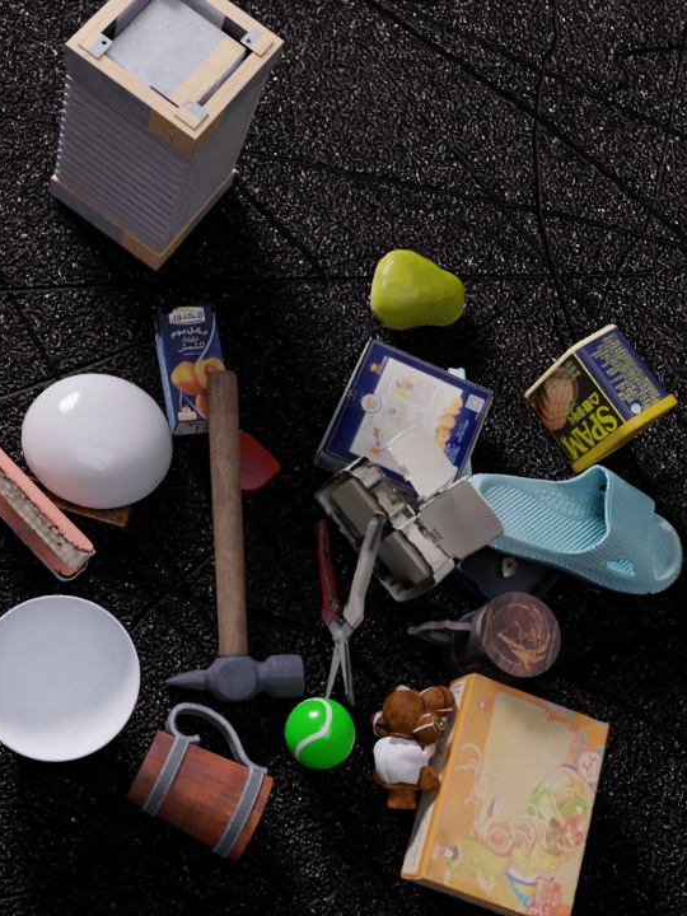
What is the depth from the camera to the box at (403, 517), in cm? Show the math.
Edge pixels: (354, 461), (445, 578)
Actual span across the line of sight ≈ 14.2 cm
Span in pixels = √((445 − 354)² + (578 − 461)²) = 148 px
Focal length ≈ 1170 px
Depth = focal length × actual span ÷ span in pixels = 1170 × 14.2 ÷ 148 = 112.3 cm
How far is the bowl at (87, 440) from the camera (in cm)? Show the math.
Edge pixels: (21, 440), (171, 440)
Actual span across the line of sight ≈ 14.7 cm
Span in pixels = 171 − 21 = 150 px
Depth = focal length × actual span ÷ span in pixels = 1170 × 14.7 ÷ 150 = 114.7 cm
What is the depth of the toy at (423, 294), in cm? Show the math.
Edge pixels: (369, 291), (465, 291)
Actual span across the line of sight ≈ 10.5 cm
Span in pixels = 465 − 369 = 96 px
Depth = focal length × actual span ÷ span in pixels = 1170 × 10.5 ÷ 96 = 128.0 cm
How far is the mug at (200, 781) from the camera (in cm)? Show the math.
Edge pixels: (151, 743), (263, 810)
Actual span across the line of sight ≈ 11.8 cm
Span in pixels = √((263 − 151)² + (810 − 743)²) = 131 px
Depth = focal length × actual span ÷ span in pixels = 1170 × 11.8 ÷ 131 = 105.4 cm
